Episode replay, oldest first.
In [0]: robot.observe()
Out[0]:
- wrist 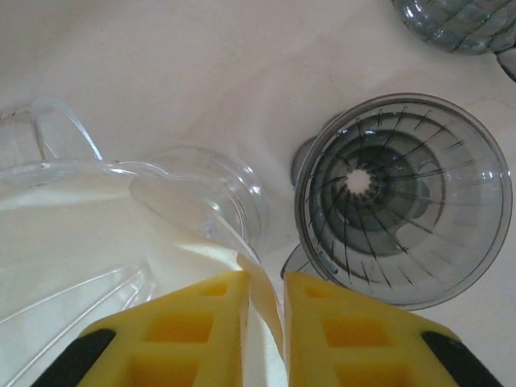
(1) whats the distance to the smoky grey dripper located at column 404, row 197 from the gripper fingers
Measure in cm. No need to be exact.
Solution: 17 cm
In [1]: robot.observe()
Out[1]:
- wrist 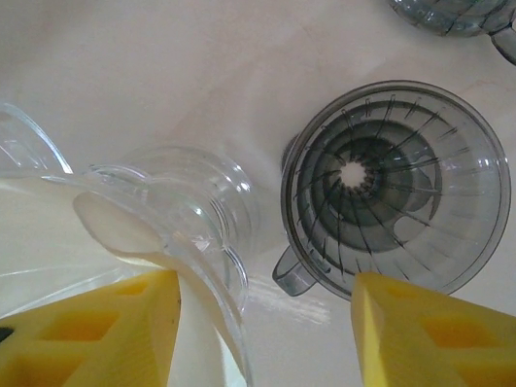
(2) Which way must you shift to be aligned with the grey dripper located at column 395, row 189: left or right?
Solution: Right
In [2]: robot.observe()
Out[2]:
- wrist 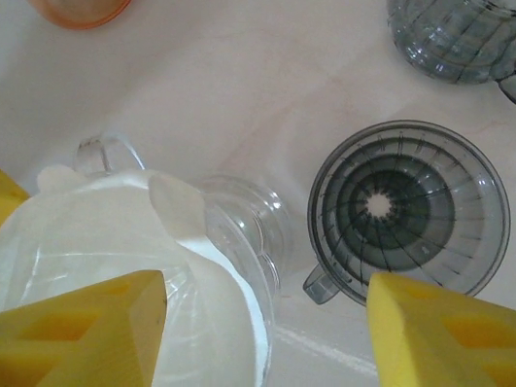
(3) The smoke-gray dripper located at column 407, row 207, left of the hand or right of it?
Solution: Right
